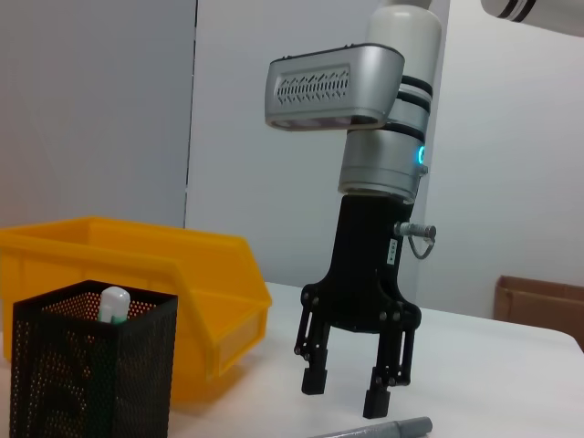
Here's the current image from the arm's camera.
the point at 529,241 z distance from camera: 2.58m.
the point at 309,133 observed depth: 0.91m.
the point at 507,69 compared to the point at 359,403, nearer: The point at 359,403.
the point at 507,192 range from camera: 2.53m.
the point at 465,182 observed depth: 2.53m.
